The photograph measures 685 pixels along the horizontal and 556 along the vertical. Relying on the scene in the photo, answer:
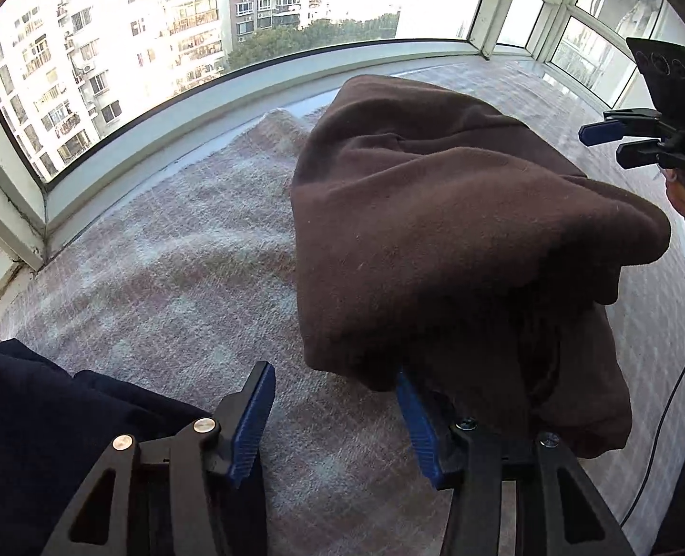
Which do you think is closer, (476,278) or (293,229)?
(476,278)

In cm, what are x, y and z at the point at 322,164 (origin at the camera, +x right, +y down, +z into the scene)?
(-1.2, -6.9, 16.6)

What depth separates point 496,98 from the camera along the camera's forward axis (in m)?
0.32

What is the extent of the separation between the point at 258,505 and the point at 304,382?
0.205 feet

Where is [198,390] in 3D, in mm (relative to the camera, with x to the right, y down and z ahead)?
(-67, 51, 115)

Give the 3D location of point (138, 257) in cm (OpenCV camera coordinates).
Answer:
(-12.3, -1.3, 14.3)

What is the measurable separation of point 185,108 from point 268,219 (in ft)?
0.54

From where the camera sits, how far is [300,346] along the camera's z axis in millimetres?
132

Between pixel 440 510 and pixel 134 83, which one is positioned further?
pixel 134 83

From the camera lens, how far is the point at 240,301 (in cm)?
13.8

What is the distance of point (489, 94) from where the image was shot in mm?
321

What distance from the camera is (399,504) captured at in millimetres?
99

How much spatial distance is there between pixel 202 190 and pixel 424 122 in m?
0.16

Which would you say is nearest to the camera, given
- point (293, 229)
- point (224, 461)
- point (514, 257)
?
point (224, 461)

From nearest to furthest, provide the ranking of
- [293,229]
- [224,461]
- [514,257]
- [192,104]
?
[224,461], [514,257], [293,229], [192,104]

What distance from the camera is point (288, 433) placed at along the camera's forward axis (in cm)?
11.2

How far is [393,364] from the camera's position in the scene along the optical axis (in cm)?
11.1

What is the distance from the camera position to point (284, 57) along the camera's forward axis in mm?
259

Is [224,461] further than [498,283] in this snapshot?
No

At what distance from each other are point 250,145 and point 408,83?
0.458ft

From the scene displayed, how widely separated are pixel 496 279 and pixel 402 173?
6.9cm

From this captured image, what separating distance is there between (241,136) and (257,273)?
12.9 cm

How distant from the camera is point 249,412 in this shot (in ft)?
0.26
